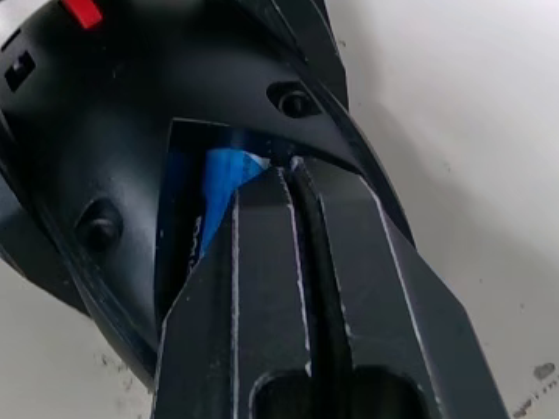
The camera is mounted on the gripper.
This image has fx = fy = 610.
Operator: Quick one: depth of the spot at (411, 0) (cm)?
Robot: 15.1 centimeters
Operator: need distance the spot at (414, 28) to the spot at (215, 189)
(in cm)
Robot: 7.6 centimeters
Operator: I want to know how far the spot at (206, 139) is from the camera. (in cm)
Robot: 10.3 centimeters
